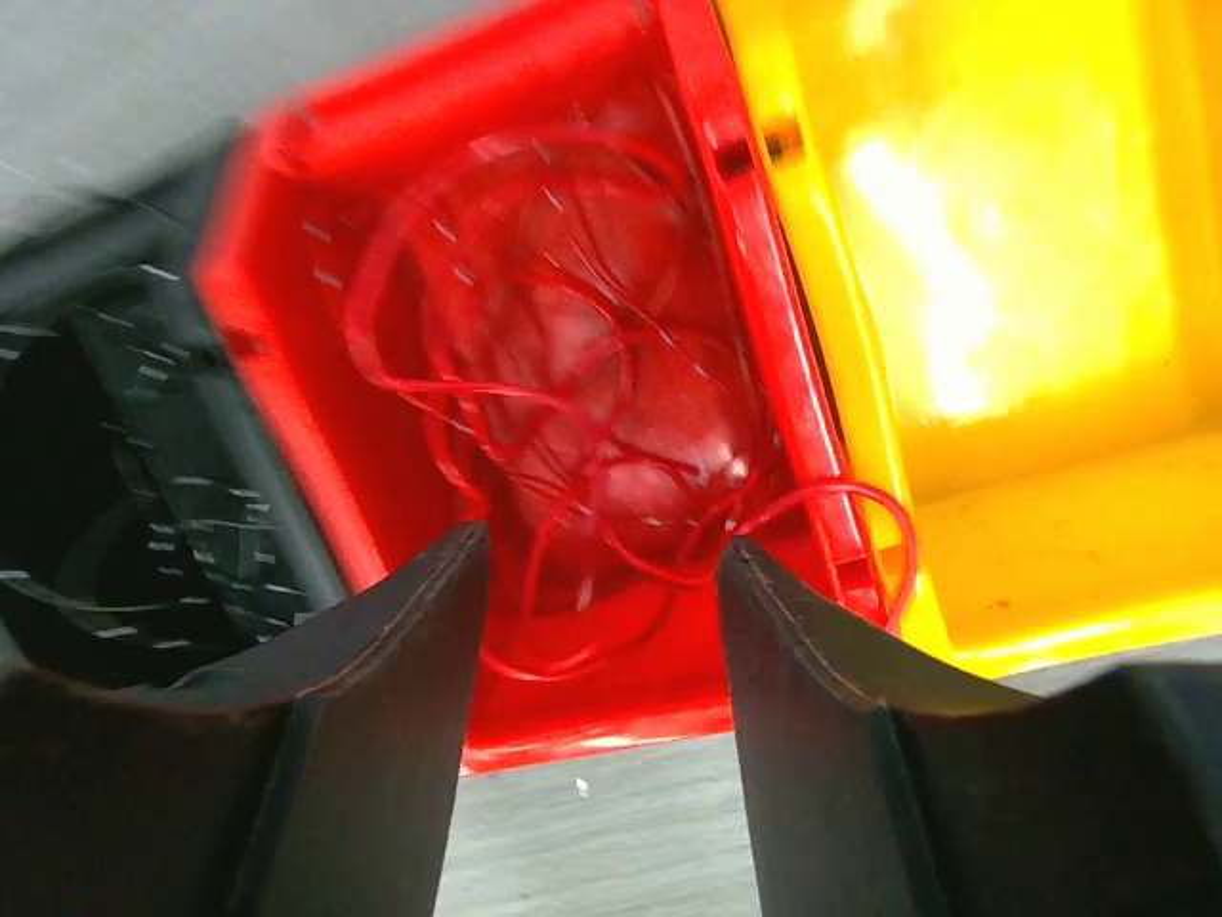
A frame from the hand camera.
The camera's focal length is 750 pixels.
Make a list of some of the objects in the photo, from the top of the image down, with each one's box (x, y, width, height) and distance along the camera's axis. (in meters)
1. yellow plastic bin: [722, 0, 500, 676], 0.201 m
2. red plastic bin: [197, 0, 685, 772], 0.180 m
3. red wire: [342, 126, 576, 556], 0.237 m
4. black plastic bin: [0, 143, 346, 543], 0.255 m

